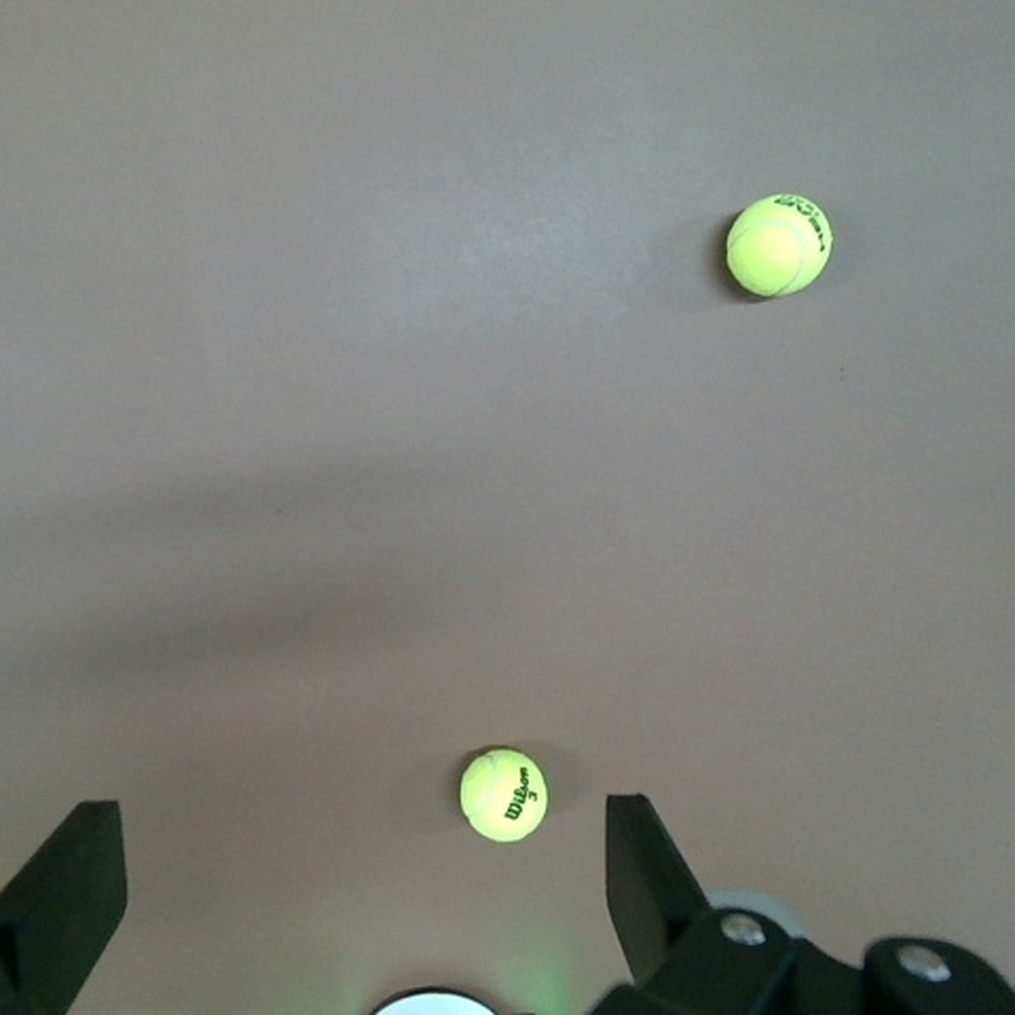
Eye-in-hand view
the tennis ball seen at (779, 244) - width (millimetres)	67
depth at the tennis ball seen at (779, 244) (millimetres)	551
